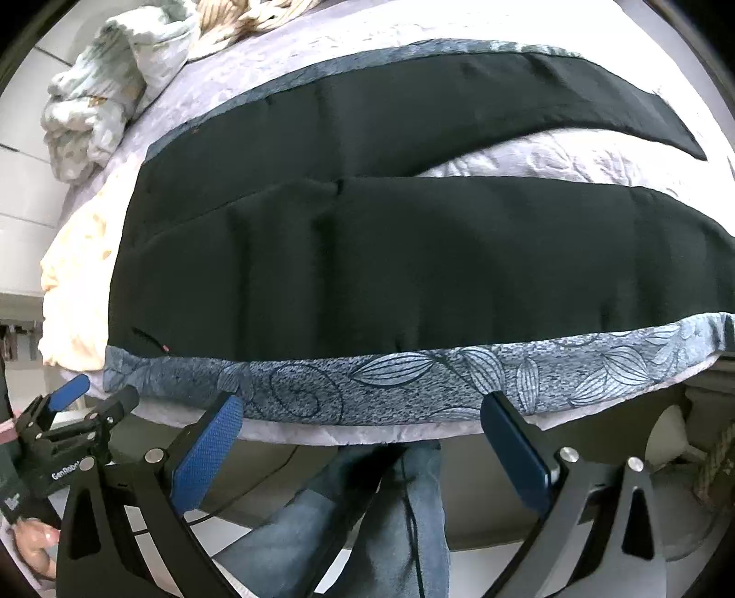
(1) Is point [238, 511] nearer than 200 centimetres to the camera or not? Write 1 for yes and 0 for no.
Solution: 1
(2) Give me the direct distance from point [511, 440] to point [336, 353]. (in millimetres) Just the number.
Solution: 109
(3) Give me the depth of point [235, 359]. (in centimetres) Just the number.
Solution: 18.4
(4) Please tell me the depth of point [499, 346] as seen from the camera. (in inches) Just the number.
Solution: 5.8
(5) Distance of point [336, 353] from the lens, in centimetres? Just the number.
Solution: 16.5
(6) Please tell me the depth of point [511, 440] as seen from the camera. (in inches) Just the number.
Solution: 3.1
